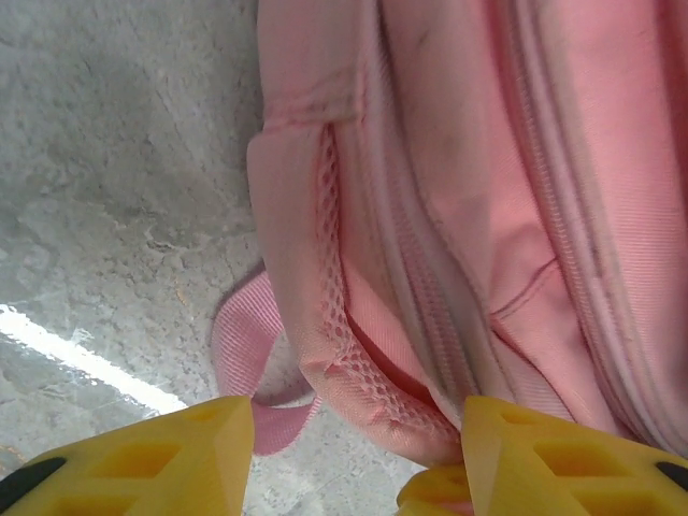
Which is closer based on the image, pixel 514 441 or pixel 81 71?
pixel 514 441

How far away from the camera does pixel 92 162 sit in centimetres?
11.4

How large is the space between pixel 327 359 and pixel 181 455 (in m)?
0.046

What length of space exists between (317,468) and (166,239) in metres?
0.128

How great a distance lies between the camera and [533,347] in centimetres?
11.6

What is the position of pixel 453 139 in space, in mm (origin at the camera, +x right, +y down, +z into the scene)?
(25, -27, 94)

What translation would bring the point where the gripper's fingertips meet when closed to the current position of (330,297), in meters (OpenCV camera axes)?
(-0.005, -0.025, 0.012)

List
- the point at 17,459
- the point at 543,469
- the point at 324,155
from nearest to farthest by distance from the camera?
1. the point at 543,469
2. the point at 324,155
3. the point at 17,459

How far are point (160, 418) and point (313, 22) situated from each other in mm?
92

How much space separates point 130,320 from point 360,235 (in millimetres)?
81

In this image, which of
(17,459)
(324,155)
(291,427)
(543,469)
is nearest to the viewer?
(543,469)

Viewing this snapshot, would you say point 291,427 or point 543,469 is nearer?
point 543,469

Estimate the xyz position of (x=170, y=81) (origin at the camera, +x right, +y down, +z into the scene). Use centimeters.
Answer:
(-4.8, -4.9, 11.7)

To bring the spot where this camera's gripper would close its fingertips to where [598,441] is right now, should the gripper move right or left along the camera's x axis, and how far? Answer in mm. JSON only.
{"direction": "right", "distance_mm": 40}

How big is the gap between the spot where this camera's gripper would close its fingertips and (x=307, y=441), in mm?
104

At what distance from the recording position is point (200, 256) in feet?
0.449

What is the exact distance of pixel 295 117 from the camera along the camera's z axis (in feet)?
0.336

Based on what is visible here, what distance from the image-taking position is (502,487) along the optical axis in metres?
0.068

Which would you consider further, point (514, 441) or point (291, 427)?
point (291, 427)

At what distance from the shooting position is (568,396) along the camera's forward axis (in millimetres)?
122

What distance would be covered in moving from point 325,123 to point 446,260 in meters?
0.044

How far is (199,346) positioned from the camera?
5.75 inches

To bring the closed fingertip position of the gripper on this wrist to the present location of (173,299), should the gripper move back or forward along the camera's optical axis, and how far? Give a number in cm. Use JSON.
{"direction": "forward", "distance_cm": 4.3}

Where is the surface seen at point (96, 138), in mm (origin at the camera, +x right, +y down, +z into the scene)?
(-66, -32, 113)

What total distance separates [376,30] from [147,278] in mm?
96

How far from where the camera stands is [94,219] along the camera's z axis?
0.388 feet

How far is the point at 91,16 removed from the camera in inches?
4.10
